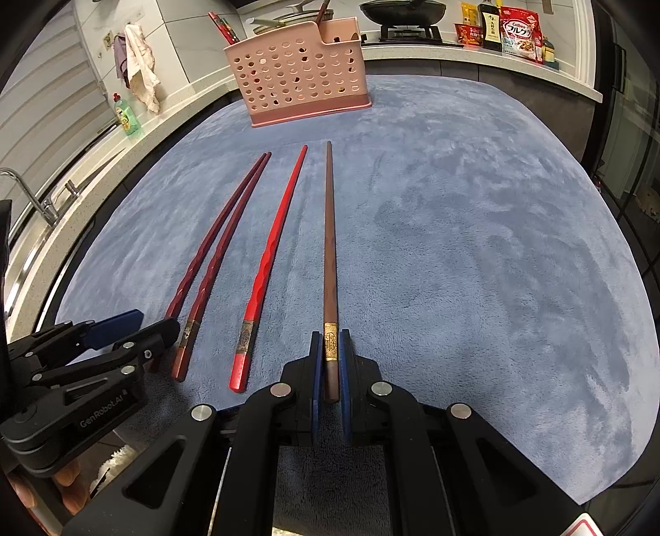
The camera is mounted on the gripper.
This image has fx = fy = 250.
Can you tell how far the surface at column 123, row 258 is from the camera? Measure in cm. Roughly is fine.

From the look of it, the surface at column 123, row 258 is 22 cm from the camera.

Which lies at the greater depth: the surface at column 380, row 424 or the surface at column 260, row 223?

For the surface at column 380, row 424 versus the surface at column 260, row 223, the deeper object is the surface at column 260, row 223.

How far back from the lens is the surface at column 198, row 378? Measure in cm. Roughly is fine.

Relative to the camera, the surface at column 198, row 378 sits at a depth of 13 cm.

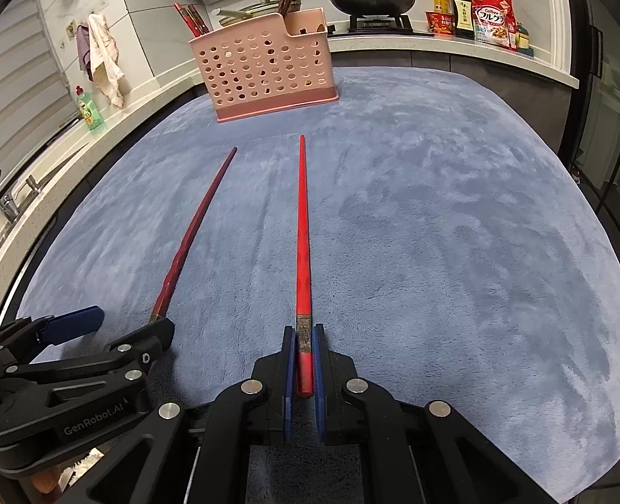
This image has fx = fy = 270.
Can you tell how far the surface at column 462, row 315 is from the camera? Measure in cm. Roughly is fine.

From the look of it, the surface at column 462, row 315 is 12 cm from the camera.

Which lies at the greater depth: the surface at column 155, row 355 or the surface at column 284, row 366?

For the surface at column 155, row 355 versus the surface at column 284, row 366, the deeper object is the surface at column 155, row 355.

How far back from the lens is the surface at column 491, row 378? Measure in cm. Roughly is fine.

Relative to the camera, the surface at column 491, row 378 sits at a depth of 9 cm.

